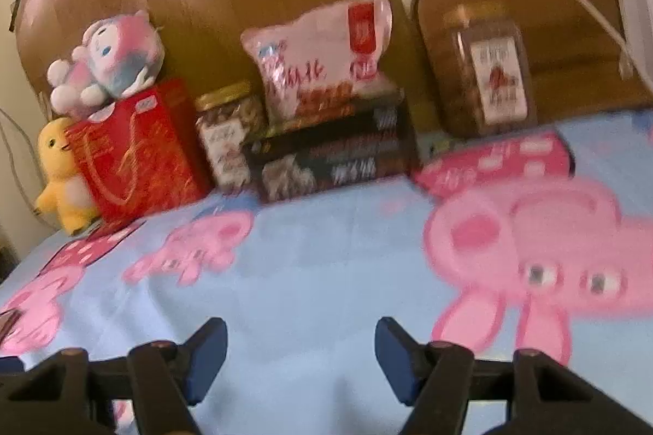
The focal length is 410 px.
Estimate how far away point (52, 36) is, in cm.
63.8
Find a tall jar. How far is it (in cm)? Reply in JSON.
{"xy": [487, 40], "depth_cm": 40.7}
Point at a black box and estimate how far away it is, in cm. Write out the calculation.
Position in the image: (335, 149)
Opposite edges: (248, 165), (413, 129)
Span in the image = √((413 - 248)² + (165 - 129)²) = 169 px
Real span ≈ 19.3 cm
Distance from the camera = focal length × real span / span in the image = 410 × 19.3 / 169 = 46.8 cm
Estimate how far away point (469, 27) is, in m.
0.415
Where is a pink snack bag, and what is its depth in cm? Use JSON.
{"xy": [320, 60], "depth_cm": 54.9}
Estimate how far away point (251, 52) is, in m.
0.590
